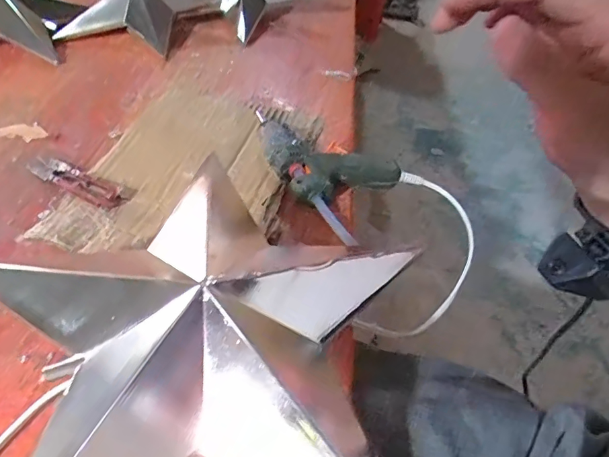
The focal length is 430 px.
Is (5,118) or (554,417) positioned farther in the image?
(5,118)

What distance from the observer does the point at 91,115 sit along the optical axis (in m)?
0.468

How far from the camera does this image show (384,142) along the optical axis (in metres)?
1.634

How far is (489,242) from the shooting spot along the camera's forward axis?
4.683 feet

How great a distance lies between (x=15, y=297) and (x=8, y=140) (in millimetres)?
284

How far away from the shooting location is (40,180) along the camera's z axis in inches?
15.26

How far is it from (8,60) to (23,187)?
9.84 inches

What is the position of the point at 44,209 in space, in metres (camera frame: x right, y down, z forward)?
(-0.218, -0.016, 0.363)

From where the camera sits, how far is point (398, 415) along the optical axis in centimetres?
34.5

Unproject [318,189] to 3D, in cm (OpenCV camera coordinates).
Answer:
(1.1, -3.2, 36.0)

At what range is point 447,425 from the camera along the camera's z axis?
1.119 feet

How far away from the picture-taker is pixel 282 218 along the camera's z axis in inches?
14.38

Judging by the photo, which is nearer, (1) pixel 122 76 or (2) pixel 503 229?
(1) pixel 122 76

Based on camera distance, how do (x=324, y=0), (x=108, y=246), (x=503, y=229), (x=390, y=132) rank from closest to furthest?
(x=108, y=246) → (x=324, y=0) → (x=503, y=229) → (x=390, y=132)

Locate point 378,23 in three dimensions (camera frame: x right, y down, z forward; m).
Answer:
(0.349, -0.961, 2.030)

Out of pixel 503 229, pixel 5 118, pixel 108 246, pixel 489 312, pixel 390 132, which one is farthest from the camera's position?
pixel 390 132

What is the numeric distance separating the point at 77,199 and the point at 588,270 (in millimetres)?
380

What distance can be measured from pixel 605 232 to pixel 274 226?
0.760 feet

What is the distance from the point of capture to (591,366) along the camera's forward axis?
3.630 ft

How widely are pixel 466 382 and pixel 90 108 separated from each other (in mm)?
481

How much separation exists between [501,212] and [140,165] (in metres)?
1.254

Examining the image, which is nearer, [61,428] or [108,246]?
[61,428]

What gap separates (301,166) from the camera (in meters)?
0.382
